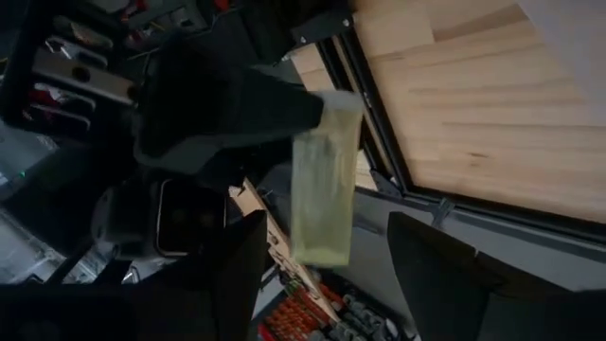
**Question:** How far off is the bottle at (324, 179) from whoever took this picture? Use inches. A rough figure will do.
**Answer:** about 5 inches

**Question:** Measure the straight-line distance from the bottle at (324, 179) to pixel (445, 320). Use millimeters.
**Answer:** about 68 millimeters

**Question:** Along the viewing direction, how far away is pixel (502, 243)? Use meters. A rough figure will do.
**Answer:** about 0.47 meters

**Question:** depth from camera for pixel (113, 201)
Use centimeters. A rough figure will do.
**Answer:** about 17 centimeters

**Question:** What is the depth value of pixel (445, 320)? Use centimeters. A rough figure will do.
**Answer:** about 7 centimeters

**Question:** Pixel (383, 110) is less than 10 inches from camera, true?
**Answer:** no

